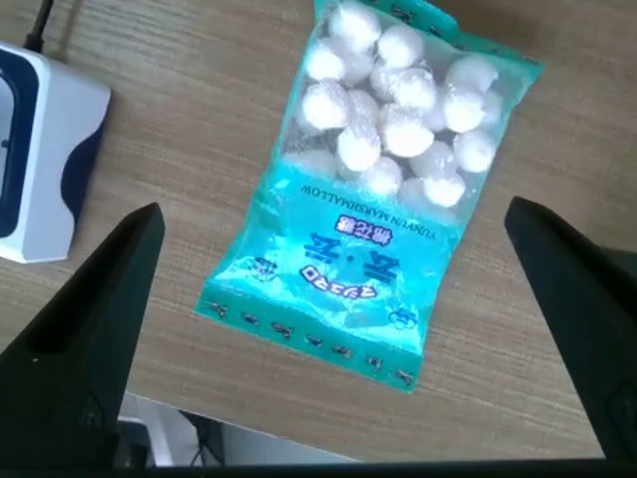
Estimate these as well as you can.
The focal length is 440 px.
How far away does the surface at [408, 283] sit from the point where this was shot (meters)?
0.249 m
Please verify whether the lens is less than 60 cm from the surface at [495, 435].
yes
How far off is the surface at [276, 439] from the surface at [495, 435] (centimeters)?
14.3 cm
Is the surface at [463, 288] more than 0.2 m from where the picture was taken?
yes
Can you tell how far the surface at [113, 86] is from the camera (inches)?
10.2 in
